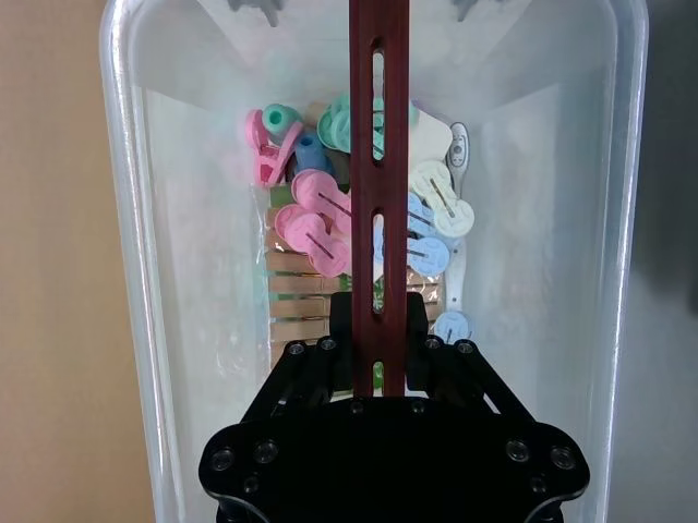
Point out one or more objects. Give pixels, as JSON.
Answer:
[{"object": "handle", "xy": [378, 165]}]

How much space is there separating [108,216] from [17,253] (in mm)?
91

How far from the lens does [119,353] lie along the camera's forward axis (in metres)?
0.40

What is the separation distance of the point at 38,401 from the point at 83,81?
11.82 inches

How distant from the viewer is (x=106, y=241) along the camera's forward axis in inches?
14.72

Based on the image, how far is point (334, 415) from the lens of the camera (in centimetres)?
12.0

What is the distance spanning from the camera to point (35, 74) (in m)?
0.34

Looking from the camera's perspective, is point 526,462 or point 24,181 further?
point 24,181

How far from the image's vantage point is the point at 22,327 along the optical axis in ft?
1.28

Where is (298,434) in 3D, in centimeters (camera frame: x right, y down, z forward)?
(-1.3, 4.6, 11.4)

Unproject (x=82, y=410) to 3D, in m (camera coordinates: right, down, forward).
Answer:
(-0.256, 0.143, 0.411)

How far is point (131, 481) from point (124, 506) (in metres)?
0.03

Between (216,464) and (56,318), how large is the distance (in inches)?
14.49

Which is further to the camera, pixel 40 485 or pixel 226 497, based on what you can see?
pixel 40 485

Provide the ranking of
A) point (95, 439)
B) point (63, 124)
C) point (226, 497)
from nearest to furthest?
point (226, 497)
point (63, 124)
point (95, 439)

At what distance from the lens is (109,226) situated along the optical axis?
1.217 ft

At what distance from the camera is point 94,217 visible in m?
0.37

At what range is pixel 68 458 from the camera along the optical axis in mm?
422
